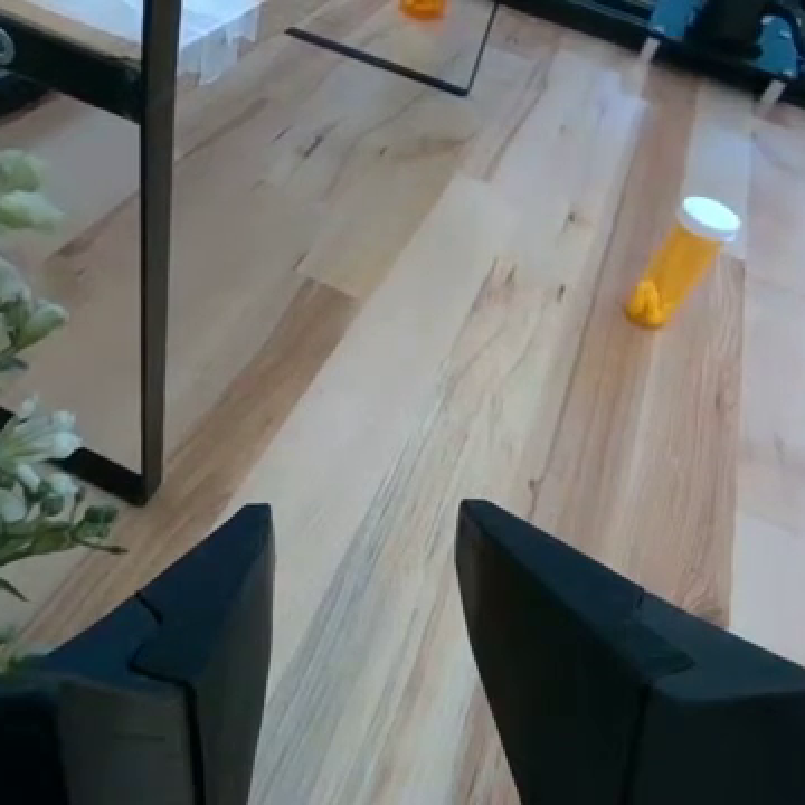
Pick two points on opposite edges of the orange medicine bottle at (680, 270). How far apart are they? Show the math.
Physical span ≈ 6.5 cm
Edge pixels: (649, 327), (719, 202)
Span in the image = √((719 - 649)² + (327 - 202)²) = 143 px
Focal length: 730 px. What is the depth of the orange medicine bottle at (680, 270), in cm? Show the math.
Depth = focal length × physical span / span in the image = 730 × 6.5 / 143 = 33.2 cm
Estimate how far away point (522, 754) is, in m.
0.083
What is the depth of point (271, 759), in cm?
19.9
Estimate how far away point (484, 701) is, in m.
0.221
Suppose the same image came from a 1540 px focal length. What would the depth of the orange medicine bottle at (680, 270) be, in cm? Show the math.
Depth = focal length × physical span / span in the image = 1540 × 6.5 / 143 = 70.0 cm
